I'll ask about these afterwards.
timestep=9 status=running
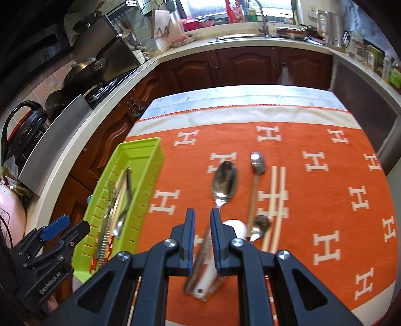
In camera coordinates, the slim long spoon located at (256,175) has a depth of twenty-three centimetres.
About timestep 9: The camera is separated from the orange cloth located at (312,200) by eighteen centimetres.
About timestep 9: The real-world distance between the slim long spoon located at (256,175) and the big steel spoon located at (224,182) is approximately six centimetres.
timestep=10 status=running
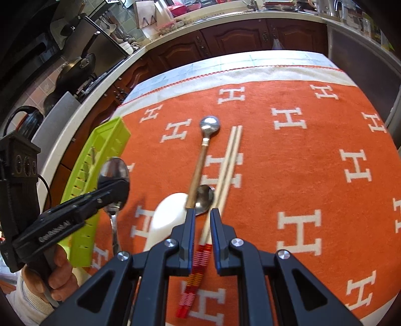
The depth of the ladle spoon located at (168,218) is sixteen centimetres.
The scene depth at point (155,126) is twenty-seven centimetres.
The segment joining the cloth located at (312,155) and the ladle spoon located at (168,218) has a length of eighteen centimetres.
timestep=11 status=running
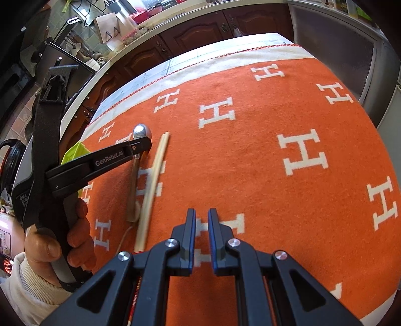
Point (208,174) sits fifteen centimetres from the camera.
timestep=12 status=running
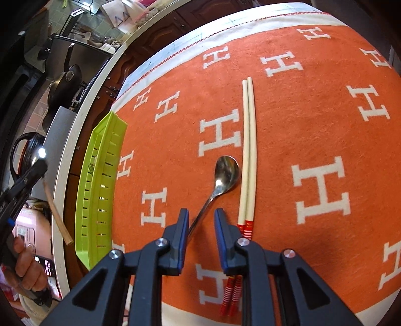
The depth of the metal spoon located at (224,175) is thirteen centimetres.
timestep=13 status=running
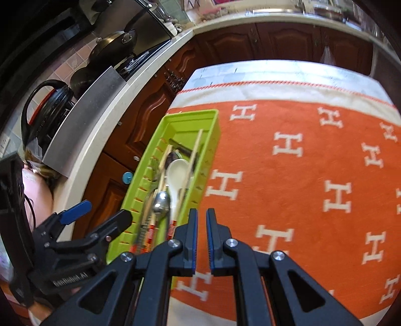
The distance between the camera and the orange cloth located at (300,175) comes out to eighteen centimetres.
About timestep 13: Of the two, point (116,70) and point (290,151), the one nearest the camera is point (290,151).
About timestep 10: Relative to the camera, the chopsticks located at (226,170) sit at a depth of seventeen centimetres.
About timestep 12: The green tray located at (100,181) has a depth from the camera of twenty-two centimetres.
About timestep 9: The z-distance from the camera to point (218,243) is eight centimetres.
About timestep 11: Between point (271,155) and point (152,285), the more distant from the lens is point (271,155).
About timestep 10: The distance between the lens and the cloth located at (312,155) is fourteen centimetres.
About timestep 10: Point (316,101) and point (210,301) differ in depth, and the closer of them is point (210,301).
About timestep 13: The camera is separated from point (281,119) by twenty-three centimetres.
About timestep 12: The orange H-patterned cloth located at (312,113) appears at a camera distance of ten centimetres.
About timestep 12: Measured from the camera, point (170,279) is fourteen centimetres away.
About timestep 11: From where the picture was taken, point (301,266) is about five centimetres away.
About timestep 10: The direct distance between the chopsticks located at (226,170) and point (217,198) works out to four centimetres.
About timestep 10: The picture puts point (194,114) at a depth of twenty-five centimetres.
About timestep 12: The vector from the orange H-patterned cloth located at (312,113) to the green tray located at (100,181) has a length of thirty centimetres.
